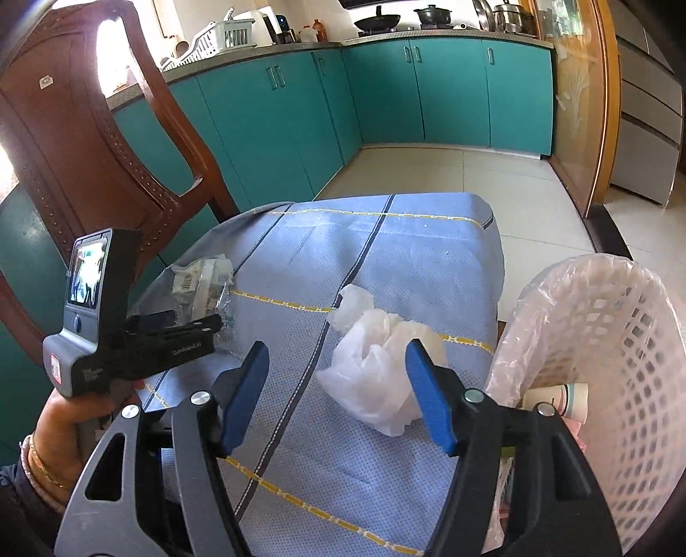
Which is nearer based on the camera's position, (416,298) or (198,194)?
(416,298)

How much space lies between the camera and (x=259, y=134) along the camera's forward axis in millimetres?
823

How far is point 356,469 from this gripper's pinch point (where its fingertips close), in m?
0.09

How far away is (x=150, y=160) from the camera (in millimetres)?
482

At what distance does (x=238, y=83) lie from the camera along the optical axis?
0.66 m

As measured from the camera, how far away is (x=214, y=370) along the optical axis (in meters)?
0.23

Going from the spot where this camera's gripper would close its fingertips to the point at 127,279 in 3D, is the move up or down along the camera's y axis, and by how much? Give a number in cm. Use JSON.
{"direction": "up", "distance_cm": 3.5}

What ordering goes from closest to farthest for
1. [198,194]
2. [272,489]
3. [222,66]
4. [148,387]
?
[272,489], [148,387], [198,194], [222,66]

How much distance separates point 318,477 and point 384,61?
174.3 cm

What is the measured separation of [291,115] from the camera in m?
0.95

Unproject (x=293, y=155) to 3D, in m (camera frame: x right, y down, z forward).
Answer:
(-0.196, -0.519, 1.019)

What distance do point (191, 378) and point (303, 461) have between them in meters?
0.15

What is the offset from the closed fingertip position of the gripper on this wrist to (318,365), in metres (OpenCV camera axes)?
(-0.019, 0.034, 0.076)

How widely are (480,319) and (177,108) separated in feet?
1.67

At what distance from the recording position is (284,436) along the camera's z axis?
16.8cm

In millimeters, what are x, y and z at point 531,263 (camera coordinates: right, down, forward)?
(665, -52, 740)

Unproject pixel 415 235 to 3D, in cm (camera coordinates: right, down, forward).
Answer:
(8.4, -4.7, 28.4)

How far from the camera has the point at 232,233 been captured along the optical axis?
0.40 m

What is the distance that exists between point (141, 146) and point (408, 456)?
752 millimetres

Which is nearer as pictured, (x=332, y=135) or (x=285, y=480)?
(x=285, y=480)

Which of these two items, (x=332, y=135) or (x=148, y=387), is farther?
(x=332, y=135)

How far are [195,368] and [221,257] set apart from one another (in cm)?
16.0

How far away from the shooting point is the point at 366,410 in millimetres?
136

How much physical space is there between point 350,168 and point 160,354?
1509 mm

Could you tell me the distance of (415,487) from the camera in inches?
4.73

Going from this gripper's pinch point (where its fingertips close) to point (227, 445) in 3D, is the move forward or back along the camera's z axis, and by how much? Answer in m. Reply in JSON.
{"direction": "back", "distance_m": 0.068}

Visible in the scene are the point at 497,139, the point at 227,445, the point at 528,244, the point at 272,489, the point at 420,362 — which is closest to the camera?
the point at 227,445
